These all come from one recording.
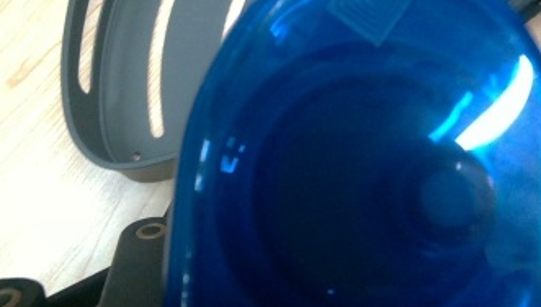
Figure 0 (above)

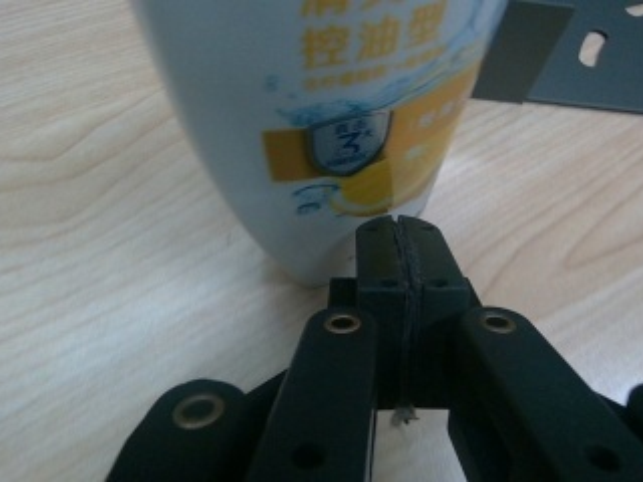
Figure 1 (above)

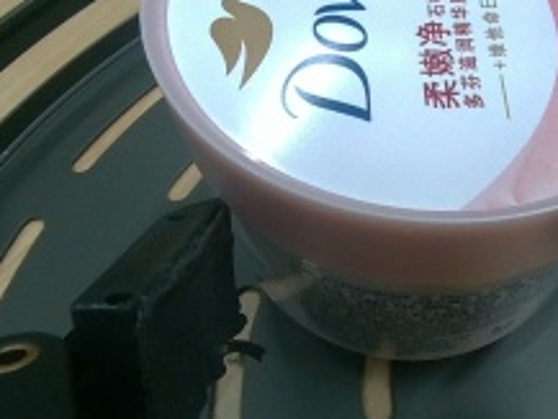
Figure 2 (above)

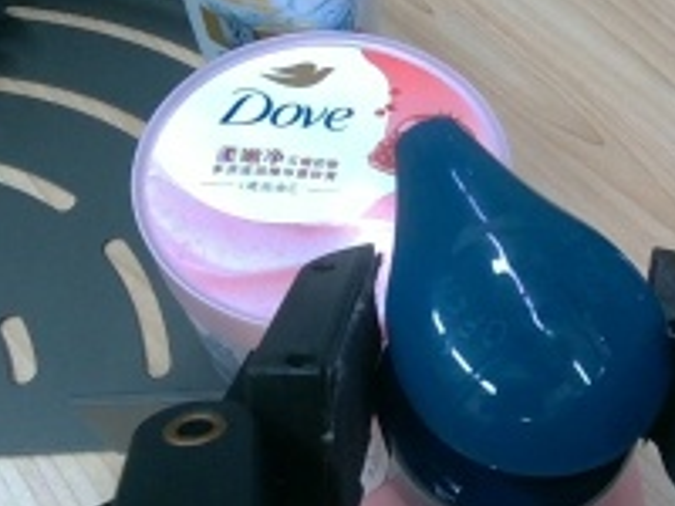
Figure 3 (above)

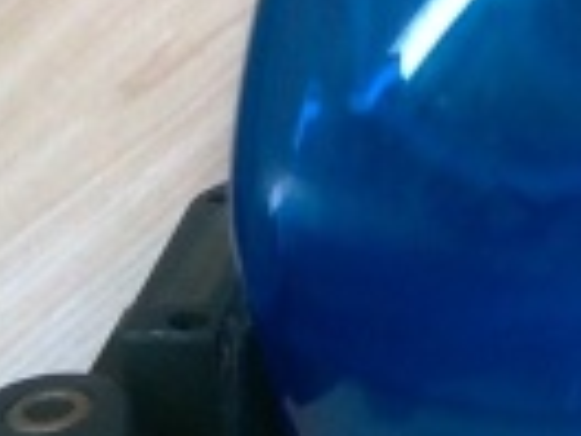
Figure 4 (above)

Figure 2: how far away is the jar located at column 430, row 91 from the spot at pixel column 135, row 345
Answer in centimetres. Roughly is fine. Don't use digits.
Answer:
five centimetres
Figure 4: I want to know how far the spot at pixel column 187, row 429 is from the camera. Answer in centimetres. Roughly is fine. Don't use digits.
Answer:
eight centimetres
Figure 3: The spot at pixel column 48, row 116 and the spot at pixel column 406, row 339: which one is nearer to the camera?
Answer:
the spot at pixel column 406, row 339
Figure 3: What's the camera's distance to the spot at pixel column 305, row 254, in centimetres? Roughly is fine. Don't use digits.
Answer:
seventeen centimetres
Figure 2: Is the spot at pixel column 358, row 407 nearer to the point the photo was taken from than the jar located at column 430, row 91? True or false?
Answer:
false
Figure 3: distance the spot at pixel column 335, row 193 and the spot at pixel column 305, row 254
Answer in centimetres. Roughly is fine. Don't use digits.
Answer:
two centimetres
